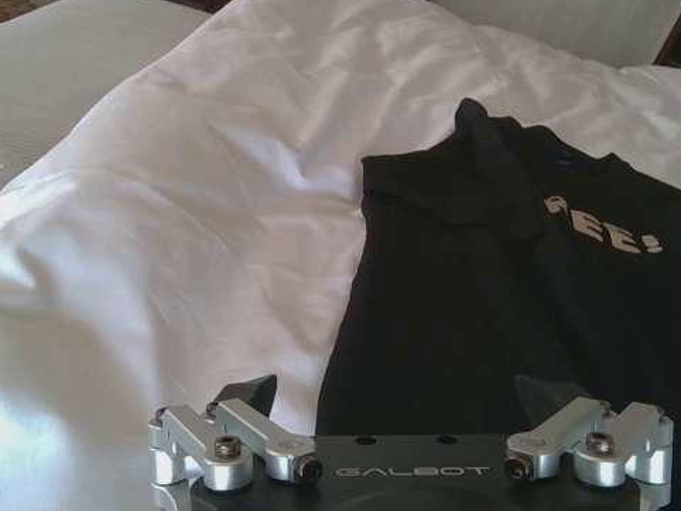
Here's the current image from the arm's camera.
How far from the camera would you say the spot at pixel x=659, y=41 is in mm? 3405
Of the spot at pixel x=581, y=105 and the spot at pixel x=519, y=10, which has the smaller depth? spot at pixel x=581, y=105
So how far is the spot at pixel x=581, y=105 from the spot at pixel x=273, y=227 in mm? 827
Is the spot at pixel x=88, y=160 farther from the camera than the spot at pixel x=273, y=227? Write 1 for yes and 0 for no. 0
If you stretched a string from the spot at pixel x=659, y=41 straight to the spot at pixel x=421, y=146, how long would it be in mm? 3559
